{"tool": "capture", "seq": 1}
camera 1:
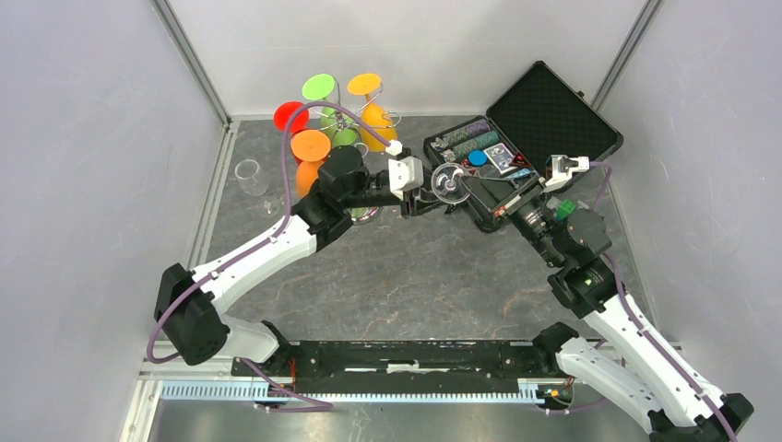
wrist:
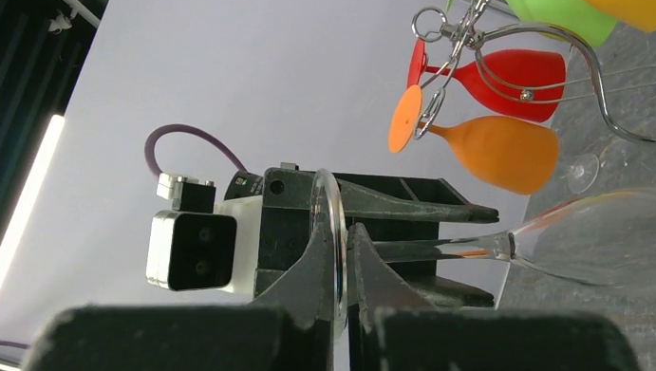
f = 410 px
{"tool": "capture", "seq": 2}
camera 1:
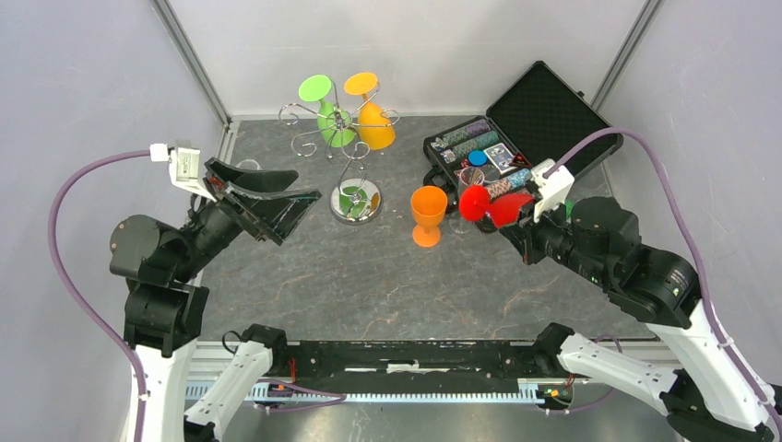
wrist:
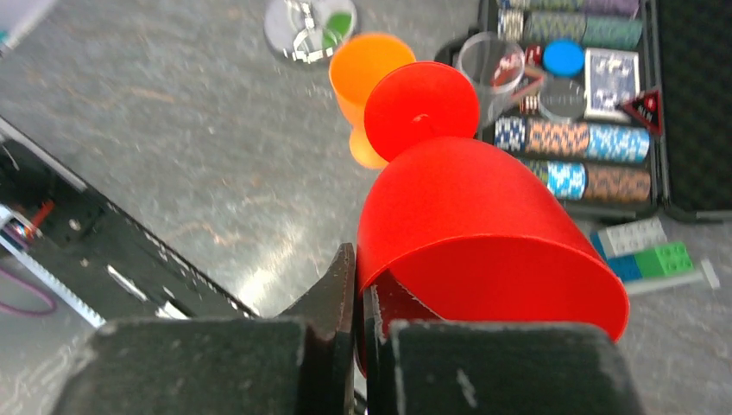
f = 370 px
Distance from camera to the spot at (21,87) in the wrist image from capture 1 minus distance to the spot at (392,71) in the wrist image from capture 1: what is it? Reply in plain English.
Measured from the camera, the spot at (21,87) in the wrist image from capture 1 sits behind the spot at (392,71) in the wrist image from capture 1 by 49.3 in.
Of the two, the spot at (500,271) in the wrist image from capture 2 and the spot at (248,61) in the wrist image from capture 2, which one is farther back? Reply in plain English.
Of the spot at (500,271) in the wrist image from capture 2 and the spot at (248,61) in the wrist image from capture 2, the one with the larger depth is the spot at (248,61) in the wrist image from capture 2.
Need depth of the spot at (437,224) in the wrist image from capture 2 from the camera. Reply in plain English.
The distance between the camera and the spot at (437,224) in the wrist image from capture 2 comes out to 3.9 in.
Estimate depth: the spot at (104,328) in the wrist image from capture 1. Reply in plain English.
Along the camera's viewing axis, the spot at (104,328) in the wrist image from capture 1 is 1.3 in out.
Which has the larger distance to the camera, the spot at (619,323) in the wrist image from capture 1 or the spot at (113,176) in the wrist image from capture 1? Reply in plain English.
Of the spot at (619,323) in the wrist image from capture 1 and the spot at (113,176) in the wrist image from capture 1, the one with the larger depth is the spot at (113,176) in the wrist image from capture 1.
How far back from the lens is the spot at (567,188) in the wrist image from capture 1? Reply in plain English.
The spot at (567,188) in the wrist image from capture 1 has a depth from the camera of 26.6 in.
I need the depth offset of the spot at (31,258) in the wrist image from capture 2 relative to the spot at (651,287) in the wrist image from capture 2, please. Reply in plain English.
Measured from the camera, the spot at (31,258) in the wrist image from capture 2 sits behind the spot at (651,287) in the wrist image from capture 2 by 2.8 in.
